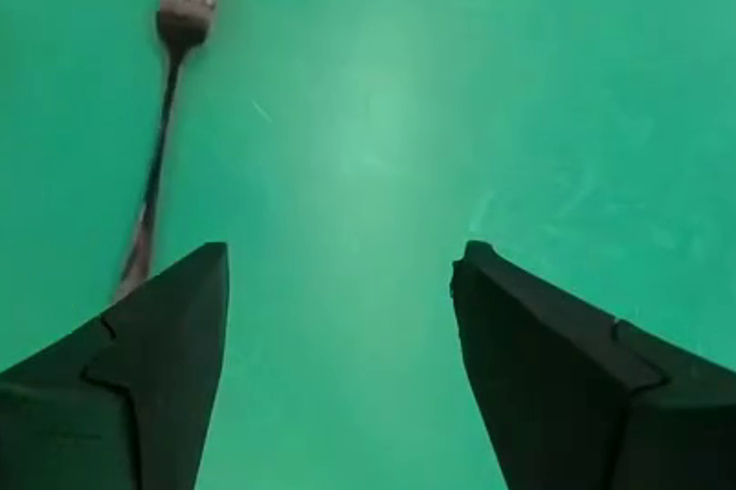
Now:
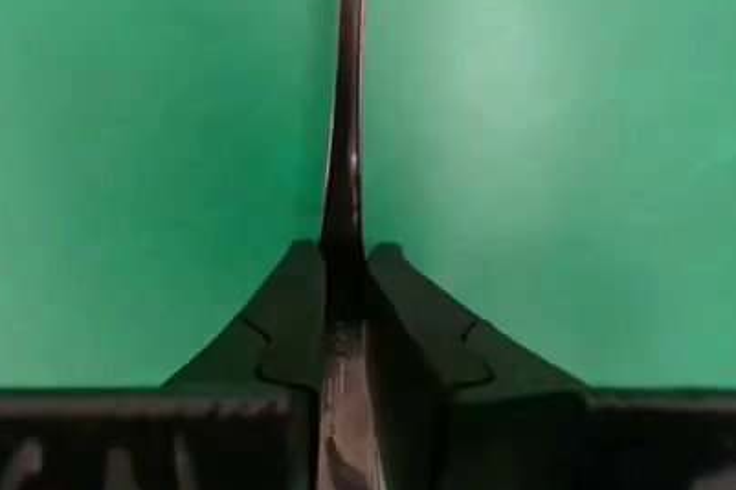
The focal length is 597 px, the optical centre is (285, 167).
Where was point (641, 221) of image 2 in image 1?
[374, 206]
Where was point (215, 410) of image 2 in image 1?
on the gripper
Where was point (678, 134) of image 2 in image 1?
[387, 173]
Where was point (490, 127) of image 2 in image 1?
[317, 166]
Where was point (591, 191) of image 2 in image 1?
[355, 193]
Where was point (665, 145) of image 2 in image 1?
[383, 177]
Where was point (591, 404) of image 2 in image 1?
on the gripper
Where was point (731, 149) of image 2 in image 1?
[407, 180]
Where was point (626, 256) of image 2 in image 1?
[368, 220]
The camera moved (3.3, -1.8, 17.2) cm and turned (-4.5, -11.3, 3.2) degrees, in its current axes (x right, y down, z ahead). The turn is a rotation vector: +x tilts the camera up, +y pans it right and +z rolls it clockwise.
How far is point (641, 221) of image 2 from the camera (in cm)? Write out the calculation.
In image 1: (374, 206)
Lens distortion: small
Corrected for the turn = (374, 206) rotated by (4.5, 11.3, -3.2) degrees = (500, 151)
Parallax in x = 500 - 641 = -141 px
Pixels from centre = 500 - 285 = 215 px
Depth = (focal length * move right - pixels from centre * move ahead) / parallax = (597 * 3.3 - 215 * 17.2) / (-141) = (1970.1 - 3698) / (-141) = -1727.9 / (-141) = 12.3 cm
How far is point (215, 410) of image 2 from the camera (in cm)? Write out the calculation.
In image 1: it moves with the camera, so can't triangulate
Depth ≈ 3.5 cm
